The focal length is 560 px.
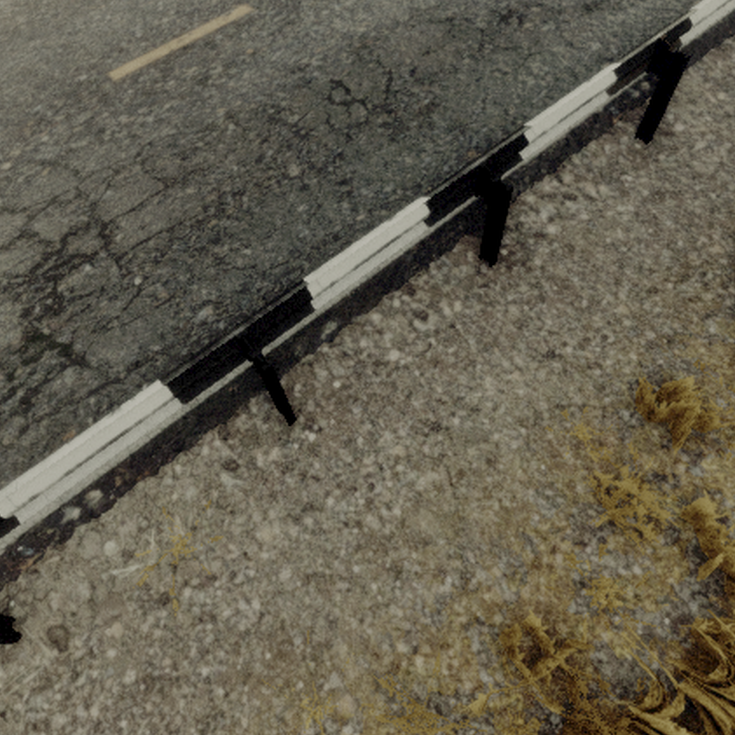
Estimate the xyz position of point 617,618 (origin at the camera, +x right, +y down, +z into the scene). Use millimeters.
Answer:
(1386, 1368, 3398)

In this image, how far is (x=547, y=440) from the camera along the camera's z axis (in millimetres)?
3843

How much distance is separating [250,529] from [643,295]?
3290 mm

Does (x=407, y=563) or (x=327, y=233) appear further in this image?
(x=327, y=233)

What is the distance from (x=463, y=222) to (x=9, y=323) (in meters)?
3.67

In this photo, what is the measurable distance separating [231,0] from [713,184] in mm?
5401

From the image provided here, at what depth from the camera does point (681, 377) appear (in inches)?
157

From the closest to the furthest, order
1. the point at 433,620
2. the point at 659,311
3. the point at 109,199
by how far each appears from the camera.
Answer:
the point at 433,620 → the point at 659,311 → the point at 109,199

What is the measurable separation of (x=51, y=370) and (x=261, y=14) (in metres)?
4.47

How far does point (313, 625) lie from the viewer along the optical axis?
346 cm

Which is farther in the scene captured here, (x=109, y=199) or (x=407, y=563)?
(x=109, y=199)

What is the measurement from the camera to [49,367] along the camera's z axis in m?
4.03

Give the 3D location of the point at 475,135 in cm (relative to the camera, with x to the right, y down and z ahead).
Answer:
(98, -212, 486)

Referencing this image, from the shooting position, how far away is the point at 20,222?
460cm

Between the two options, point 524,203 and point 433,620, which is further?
point 524,203

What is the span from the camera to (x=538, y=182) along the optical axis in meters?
4.76

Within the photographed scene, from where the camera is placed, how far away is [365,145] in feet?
15.9

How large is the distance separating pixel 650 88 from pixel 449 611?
4950 millimetres

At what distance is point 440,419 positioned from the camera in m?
3.94

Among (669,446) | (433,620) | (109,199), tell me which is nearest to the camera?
(433,620)

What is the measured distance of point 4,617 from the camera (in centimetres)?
342

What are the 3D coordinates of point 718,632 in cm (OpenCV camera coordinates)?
(171, 126, 300)

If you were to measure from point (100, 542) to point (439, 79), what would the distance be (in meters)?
4.84
